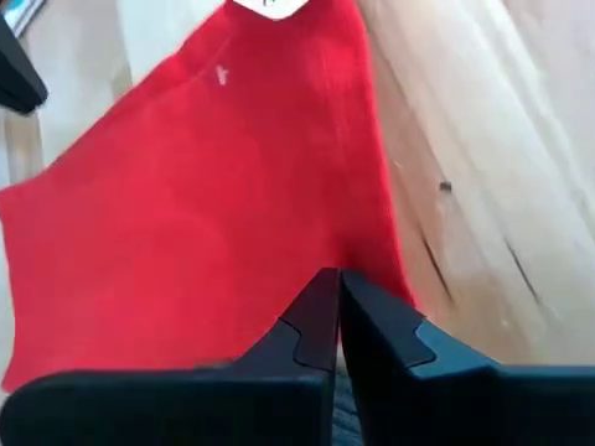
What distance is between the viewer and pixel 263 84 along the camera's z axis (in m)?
0.139

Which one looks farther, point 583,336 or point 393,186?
point 393,186

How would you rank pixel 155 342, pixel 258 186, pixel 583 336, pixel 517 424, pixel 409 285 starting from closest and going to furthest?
pixel 517 424
pixel 583 336
pixel 409 285
pixel 258 186
pixel 155 342

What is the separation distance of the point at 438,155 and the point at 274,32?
0.070 meters

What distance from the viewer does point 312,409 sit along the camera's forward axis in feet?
0.114

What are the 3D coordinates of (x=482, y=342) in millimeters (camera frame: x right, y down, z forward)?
(47, 30, 100)

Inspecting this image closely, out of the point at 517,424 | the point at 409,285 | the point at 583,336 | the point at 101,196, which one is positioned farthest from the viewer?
the point at 101,196

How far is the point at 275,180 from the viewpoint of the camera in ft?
0.441

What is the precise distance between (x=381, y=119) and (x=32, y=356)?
215 mm

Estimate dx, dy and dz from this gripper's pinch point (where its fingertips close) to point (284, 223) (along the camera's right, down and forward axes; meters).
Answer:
(-0.018, -0.018, 0.023)

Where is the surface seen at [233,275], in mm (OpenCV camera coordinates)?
(-22, 18, 142)

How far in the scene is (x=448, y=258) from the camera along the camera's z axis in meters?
0.106

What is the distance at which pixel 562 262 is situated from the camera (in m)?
0.091

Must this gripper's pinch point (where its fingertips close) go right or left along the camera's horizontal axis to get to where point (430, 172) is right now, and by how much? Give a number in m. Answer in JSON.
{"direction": "right", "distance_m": 0.023}

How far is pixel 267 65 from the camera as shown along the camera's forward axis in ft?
0.452

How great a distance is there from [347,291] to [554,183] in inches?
2.19

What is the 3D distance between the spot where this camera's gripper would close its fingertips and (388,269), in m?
0.014

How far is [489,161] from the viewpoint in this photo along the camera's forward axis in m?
0.102

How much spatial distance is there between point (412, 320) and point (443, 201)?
0.046 metres

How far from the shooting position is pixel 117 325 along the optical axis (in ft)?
0.576

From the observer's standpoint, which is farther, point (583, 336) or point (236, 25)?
point (236, 25)

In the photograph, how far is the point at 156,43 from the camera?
0.187 metres

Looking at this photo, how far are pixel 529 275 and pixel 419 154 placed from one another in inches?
1.67

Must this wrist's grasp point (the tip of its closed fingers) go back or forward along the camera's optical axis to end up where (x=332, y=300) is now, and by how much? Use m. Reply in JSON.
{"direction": "back", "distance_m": 0.026}

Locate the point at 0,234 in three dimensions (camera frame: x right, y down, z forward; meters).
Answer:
(-0.197, 0.008, 0.273)

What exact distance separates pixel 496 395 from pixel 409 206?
0.269 ft

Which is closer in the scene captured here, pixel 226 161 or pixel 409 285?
pixel 409 285
